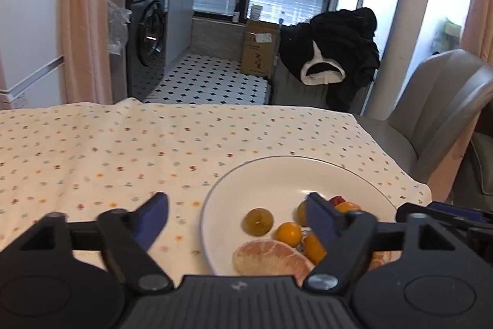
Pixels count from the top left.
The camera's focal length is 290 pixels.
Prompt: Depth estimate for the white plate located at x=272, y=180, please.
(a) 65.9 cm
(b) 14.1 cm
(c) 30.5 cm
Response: c

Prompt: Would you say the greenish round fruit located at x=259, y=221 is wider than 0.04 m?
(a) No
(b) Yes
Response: a

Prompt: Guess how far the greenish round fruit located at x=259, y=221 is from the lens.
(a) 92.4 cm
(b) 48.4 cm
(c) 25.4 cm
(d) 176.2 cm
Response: c

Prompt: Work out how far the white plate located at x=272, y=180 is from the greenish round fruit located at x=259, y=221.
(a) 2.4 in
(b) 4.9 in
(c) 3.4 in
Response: a

